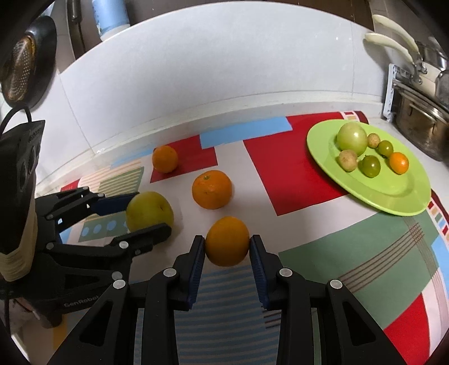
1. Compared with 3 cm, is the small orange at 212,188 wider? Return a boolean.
True
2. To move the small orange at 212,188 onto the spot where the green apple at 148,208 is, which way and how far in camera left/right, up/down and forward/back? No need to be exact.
Left 6 cm, then down 2 cm, then back 2 cm.
